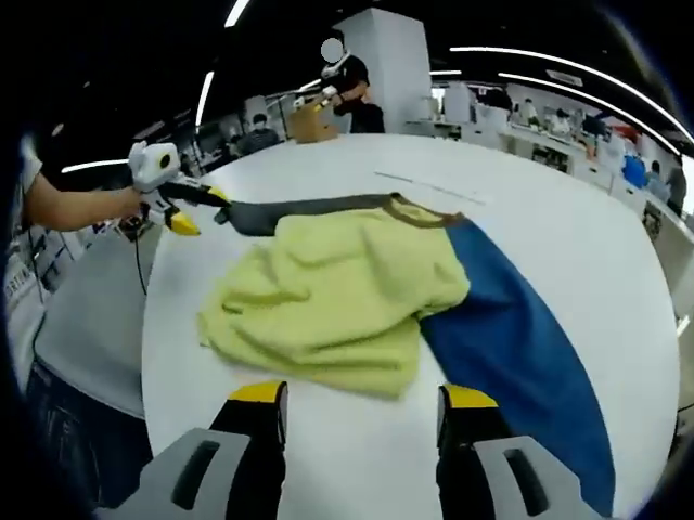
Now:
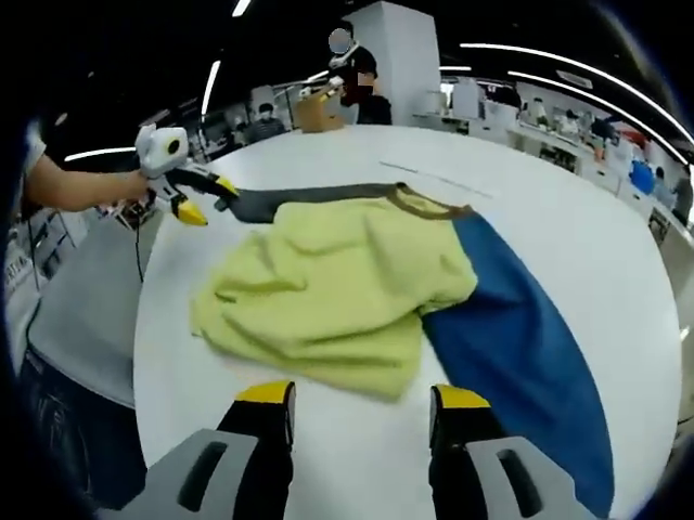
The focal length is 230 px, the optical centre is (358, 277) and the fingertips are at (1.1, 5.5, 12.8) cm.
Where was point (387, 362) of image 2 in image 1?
[388, 364]
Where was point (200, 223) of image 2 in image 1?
[192, 233]
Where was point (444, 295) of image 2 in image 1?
[439, 300]
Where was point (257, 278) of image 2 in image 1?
[261, 290]
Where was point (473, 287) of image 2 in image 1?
[466, 292]
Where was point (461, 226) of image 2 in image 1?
[454, 234]
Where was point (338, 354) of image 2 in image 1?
[343, 359]
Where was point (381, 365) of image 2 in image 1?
[383, 367]
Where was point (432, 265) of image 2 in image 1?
[427, 272]
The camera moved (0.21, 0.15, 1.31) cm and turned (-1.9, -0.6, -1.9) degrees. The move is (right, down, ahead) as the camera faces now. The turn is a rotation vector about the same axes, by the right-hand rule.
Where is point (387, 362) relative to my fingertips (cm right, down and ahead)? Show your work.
Match in image 1: (388, 364)
Lens distortion: small
Corrected for the turn = (388, 364) rotated by (1.9, 0.6, 1.9) degrees = (387, 356)
Shift in y = 356 − 362 = -6 px, too small to triangulate
Depth ≈ 14.7 cm
Right of the camera ≈ 2.0 cm
Down from the camera ≈ 5.7 cm
From the fingertips = (right, down, depth) − fingertips = (2.0, 5.7, 14.7) − (1.1, 5.5, 12.8) = (0.9, 0.2, 1.9) cm
Would the fingertips close on that exact spot? no
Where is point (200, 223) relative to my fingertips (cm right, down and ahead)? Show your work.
Match in image 1: (192, 233)
Lens distortion: too large to triangulate
Depth ≈ 22.0 cm
Right of the camera ≈ -18.7 cm
Down from the camera ≈ -6.4 cm
From the fingertips = (right, down, depth) − fingertips = (-18.7, -6.4, 22.0) − (1.1, 5.5, 12.8) = (-19.8, -11.9, 9.2) cm
Would the fingertips close on that exact spot? no
